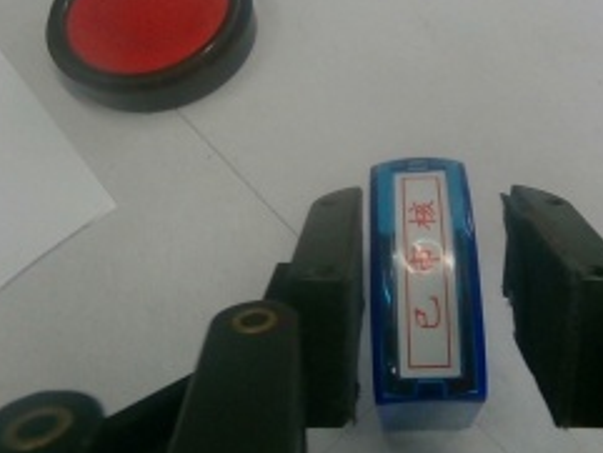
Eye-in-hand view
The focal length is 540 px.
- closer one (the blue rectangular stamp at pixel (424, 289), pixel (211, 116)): The blue rectangular stamp at pixel (424, 289)
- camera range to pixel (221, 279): 16.0 cm
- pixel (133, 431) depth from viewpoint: 6.8 cm
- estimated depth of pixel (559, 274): 7.3 cm
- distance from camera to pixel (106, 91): 18.0 cm
